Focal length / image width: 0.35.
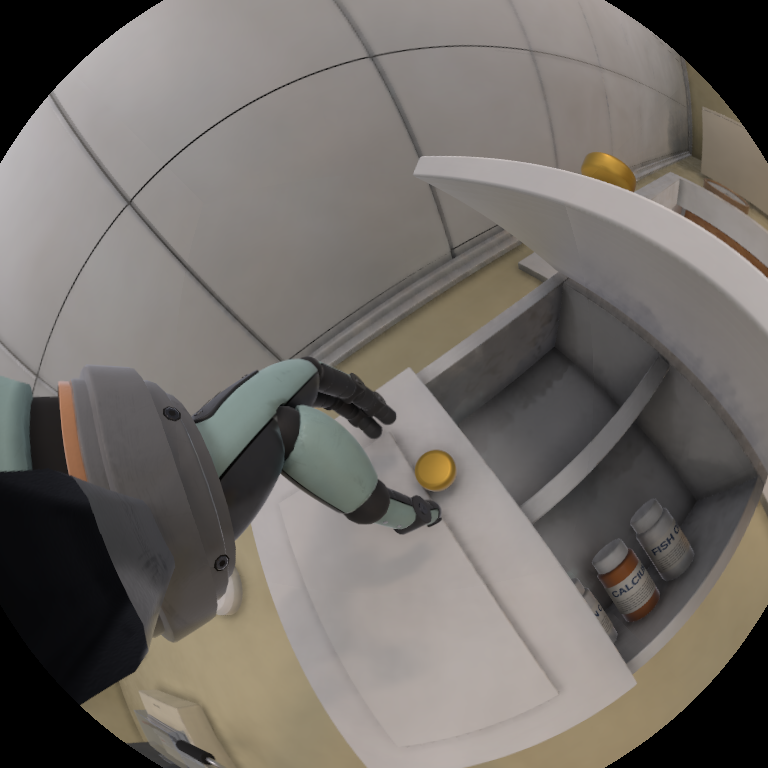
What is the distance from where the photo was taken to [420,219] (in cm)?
42.0

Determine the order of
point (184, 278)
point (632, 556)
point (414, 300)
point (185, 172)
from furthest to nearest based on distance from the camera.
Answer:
point (414, 300)
point (184, 278)
point (185, 172)
point (632, 556)

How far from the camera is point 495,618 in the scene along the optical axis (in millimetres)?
113

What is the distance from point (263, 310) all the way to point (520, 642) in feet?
1.710

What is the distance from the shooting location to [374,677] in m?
0.109

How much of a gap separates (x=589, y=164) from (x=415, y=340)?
413 millimetres

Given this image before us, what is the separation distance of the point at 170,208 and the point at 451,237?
0.505 m

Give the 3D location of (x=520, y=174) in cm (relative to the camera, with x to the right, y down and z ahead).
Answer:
(5.6, -8.6, 7.6)

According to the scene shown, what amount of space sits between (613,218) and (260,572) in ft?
1.804

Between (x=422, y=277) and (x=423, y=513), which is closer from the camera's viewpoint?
(x=423, y=513)

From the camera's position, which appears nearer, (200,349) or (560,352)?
(560,352)

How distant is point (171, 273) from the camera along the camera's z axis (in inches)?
11.49

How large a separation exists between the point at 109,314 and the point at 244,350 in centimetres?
27.2

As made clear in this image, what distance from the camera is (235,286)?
36.3cm

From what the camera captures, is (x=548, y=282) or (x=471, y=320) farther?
(x=471, y=320)

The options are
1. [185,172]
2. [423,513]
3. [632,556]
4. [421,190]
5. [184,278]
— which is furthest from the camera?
[421,190]

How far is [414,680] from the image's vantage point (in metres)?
0.101

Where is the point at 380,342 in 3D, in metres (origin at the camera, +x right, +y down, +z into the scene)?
(-0.007, -0.079, 0.505)

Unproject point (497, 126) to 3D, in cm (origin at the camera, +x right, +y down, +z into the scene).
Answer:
(22.6, -51.2, 31.7)

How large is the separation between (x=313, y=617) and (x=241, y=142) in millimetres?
542

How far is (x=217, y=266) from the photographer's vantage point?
327 mm

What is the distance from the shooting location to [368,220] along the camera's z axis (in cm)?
38.5

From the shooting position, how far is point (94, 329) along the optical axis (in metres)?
0.253
